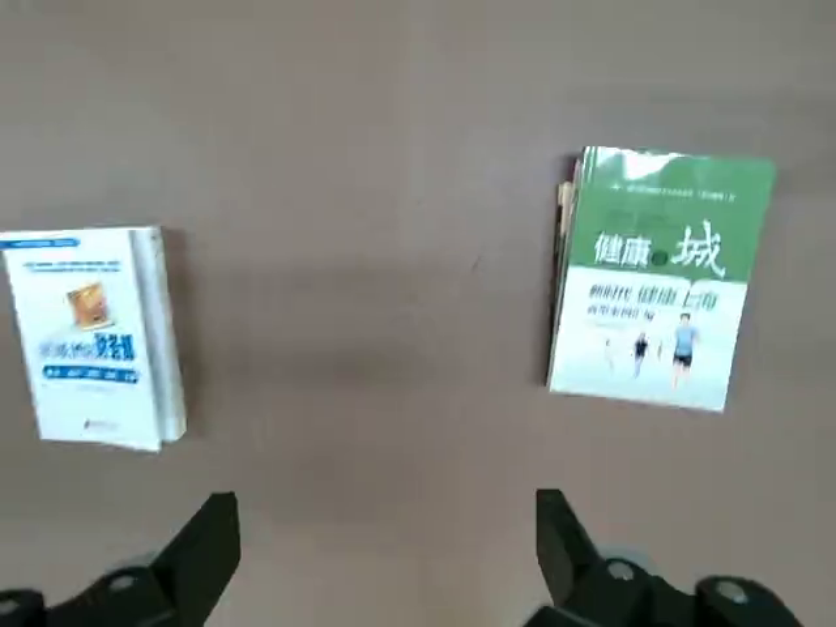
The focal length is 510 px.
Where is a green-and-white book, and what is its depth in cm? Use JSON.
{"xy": [660, 277], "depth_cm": 48.1}
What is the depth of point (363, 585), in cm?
61.4
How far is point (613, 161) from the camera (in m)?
0.47
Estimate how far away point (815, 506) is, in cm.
55.4
